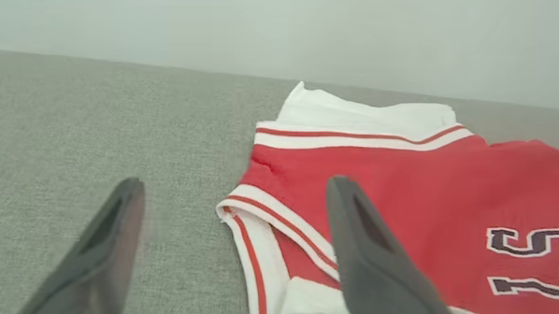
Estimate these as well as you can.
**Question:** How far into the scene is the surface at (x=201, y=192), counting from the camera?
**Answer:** 26.6 centimetres.

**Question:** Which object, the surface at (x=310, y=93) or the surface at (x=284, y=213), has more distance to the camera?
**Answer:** The surface at (x=310, y=93).

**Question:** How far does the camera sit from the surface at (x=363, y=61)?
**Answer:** 63.4 centimetres.

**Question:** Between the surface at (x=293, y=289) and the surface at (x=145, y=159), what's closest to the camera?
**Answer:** The surface at (x=293, y=289).

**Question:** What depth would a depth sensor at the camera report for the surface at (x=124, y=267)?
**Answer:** 8.6 centimetres.

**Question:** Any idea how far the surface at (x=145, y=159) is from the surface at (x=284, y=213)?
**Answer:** 10.3 centimetres.

